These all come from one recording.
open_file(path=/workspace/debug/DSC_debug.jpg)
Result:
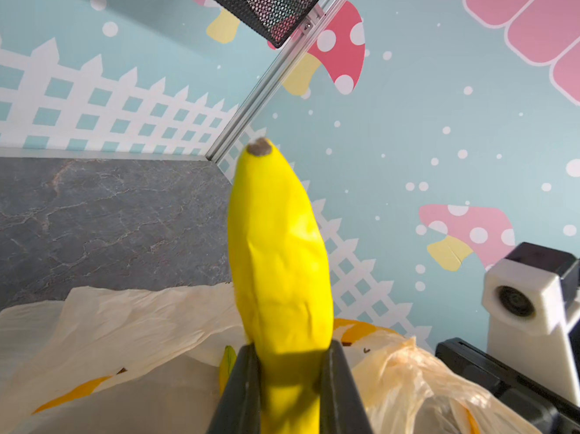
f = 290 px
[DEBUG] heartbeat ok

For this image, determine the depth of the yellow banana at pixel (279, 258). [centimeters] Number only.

7.7

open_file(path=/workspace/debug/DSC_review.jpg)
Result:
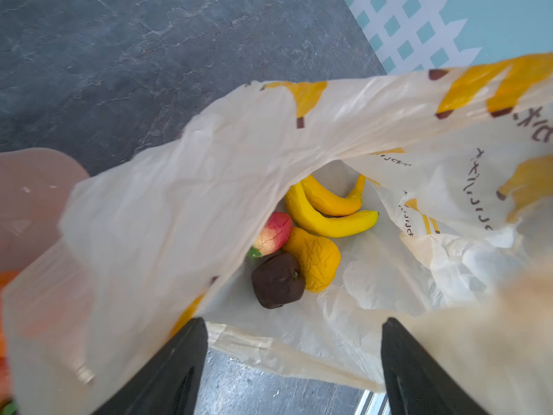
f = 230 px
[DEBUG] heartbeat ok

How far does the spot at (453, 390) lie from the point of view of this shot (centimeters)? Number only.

5.9

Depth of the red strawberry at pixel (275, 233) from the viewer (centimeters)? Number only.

26.5

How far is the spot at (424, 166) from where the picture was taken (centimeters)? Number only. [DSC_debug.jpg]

63.4

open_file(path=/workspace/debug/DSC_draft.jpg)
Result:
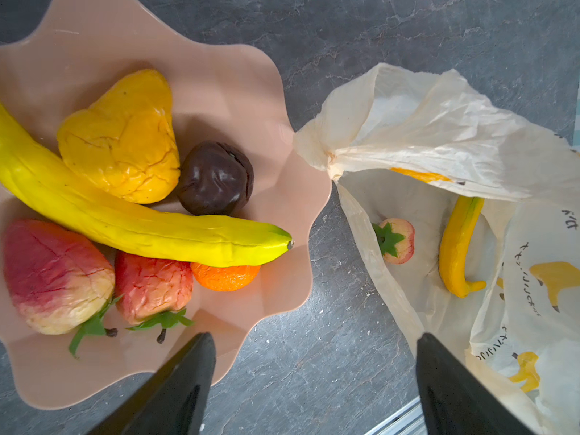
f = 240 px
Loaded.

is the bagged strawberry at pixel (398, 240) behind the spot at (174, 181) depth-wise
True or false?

True

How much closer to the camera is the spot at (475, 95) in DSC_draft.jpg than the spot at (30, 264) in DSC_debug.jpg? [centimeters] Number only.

19.4

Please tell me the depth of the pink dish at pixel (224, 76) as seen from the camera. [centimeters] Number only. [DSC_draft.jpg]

18.4

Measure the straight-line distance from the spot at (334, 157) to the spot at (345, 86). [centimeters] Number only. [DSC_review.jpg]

3.3

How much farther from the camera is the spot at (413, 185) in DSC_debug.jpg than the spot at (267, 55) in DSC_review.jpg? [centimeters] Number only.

27.4

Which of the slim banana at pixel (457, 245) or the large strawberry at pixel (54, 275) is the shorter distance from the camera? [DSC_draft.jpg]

large strawberry

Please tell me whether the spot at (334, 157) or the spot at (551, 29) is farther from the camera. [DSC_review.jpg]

spot at (551, 29)

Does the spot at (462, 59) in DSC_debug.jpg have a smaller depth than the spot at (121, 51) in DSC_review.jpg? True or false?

False

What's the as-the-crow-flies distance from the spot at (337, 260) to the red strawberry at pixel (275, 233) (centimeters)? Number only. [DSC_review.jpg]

8.7

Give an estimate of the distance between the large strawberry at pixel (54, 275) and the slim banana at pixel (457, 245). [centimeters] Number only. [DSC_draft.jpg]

41.0

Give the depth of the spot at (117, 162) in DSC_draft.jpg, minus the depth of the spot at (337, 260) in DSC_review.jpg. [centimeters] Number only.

-13.3

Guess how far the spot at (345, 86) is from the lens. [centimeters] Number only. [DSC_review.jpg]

11.1

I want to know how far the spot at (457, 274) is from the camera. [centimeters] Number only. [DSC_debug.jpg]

64.3

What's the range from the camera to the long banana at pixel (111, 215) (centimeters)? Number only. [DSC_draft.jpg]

17.6

